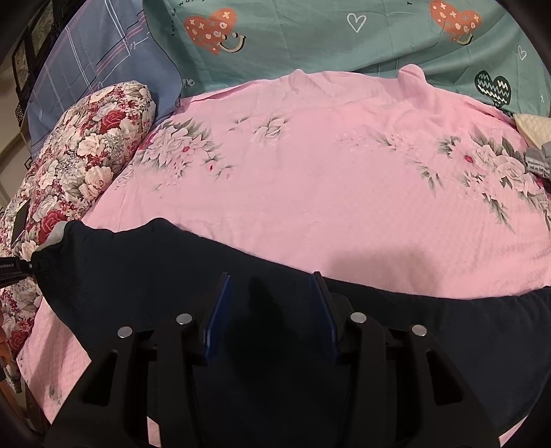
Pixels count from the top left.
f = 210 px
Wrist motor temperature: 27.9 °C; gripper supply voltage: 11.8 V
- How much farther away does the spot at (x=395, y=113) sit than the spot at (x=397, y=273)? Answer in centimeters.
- Something like 11.0 cm.
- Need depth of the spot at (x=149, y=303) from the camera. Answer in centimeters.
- That's 16.7 cm.
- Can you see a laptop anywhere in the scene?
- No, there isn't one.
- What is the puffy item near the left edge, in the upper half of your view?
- A floral pillow or cushion
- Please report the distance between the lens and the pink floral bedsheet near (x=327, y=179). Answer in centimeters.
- About 23.1 cm.
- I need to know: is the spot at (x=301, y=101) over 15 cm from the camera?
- Yes.
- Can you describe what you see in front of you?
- I see a bed covered with a pink sheet that has floral patterns, with a large black cloth spread over the nearer part. A red and white floral cushion is on the left, and green and blue fabric with heart designs hangs or rests behind the bed. Dark gripper parts are visible at the edges of the view.
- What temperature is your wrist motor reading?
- My wrist motor is reading 27.9 °C.
